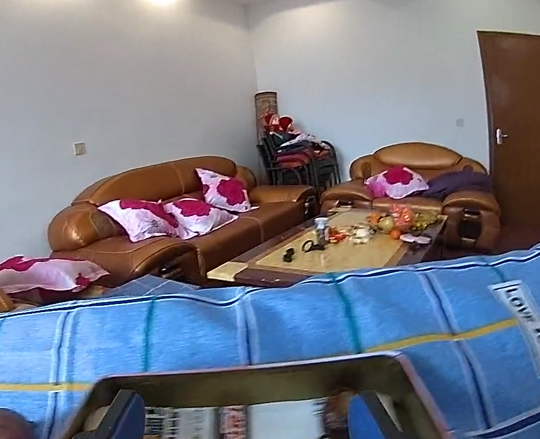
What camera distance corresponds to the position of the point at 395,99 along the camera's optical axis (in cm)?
384.0

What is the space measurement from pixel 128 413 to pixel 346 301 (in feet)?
0.716

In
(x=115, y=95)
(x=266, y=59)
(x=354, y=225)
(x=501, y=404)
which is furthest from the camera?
(x=266, y=59)

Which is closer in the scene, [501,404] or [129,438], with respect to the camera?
[129,438]

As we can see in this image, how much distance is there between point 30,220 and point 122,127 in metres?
1.068

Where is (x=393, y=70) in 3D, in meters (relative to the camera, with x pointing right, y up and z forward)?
(1.339, 1.664, 3.788)

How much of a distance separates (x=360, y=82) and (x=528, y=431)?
423.7 centimetres

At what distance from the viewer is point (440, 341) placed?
0.804 ft

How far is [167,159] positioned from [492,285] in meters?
3.213

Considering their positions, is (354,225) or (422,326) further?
(354,225)

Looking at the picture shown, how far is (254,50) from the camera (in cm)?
446.0

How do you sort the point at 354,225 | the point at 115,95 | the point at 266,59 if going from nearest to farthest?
the point at 354,225 < the point at 115,95 < the point at 266,59

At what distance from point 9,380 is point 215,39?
4219mm

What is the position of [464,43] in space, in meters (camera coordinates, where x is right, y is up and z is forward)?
(2.045, 1.967, 3.370)

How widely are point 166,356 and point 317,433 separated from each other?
124 millimetres

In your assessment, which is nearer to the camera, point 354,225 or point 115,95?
point 354,225

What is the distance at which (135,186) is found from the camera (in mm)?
2592

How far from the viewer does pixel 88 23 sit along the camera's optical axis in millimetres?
2490

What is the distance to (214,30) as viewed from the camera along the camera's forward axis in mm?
3849

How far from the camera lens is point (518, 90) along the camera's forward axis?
3198 mm

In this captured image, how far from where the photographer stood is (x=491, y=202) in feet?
8.926

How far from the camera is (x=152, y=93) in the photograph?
10.164 ft

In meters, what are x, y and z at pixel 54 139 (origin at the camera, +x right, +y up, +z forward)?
(-1.459, 0.620, 2.297)
